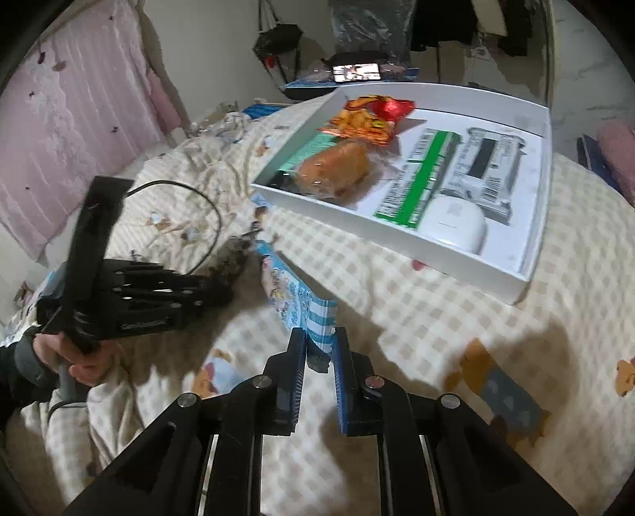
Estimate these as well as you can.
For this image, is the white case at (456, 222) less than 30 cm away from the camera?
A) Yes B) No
A)
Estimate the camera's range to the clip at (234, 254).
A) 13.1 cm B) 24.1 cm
B)
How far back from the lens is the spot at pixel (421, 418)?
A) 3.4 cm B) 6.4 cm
B)
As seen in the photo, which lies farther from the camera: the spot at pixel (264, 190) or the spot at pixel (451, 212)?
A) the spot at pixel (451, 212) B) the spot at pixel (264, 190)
B)
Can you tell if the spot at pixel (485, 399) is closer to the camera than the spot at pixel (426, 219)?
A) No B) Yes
B)
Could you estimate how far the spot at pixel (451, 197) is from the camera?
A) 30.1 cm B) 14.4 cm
B)
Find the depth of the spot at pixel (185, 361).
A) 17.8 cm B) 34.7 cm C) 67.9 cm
A)
